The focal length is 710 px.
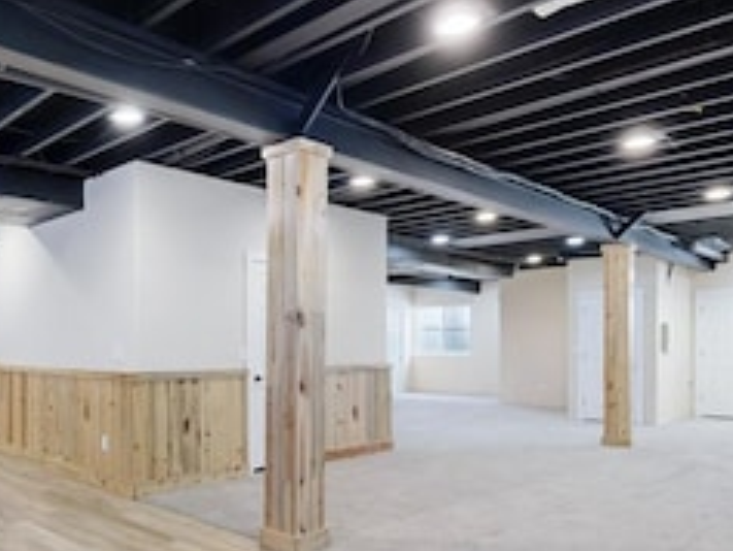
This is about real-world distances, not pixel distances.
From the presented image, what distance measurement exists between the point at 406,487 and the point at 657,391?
6.76 meters

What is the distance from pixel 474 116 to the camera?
530cm

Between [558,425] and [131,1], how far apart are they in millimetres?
9456

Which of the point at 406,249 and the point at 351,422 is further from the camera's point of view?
the point at 406,249

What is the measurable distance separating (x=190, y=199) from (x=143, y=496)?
8.38 feet

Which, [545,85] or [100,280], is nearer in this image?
[545,85]

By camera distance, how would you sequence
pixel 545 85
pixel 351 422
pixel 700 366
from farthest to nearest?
1. pixel 700 366
2. pixel 351 422
3. pixel 545 85

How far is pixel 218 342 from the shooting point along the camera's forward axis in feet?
20.3

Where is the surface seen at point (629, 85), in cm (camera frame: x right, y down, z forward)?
(145, -110, 487)

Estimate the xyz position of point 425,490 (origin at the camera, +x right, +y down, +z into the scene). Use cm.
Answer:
(40, 178, 594)

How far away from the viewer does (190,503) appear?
5133 mm

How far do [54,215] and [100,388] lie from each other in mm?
1871

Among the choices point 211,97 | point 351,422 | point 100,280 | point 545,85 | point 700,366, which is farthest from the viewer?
point 700,366

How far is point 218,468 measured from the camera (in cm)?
598

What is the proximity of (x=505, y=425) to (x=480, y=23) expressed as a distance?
8.16 m

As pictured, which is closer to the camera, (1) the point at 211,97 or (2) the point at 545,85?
(1) the point at 211,97

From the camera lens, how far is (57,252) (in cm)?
640

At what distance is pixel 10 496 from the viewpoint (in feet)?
16.3

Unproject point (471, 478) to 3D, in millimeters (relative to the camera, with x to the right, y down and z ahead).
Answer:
(839, 1836, 6585)

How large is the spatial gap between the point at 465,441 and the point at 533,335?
19.0ft

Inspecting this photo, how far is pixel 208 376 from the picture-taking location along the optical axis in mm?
6044

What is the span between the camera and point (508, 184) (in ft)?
23.7

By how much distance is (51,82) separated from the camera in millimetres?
3223
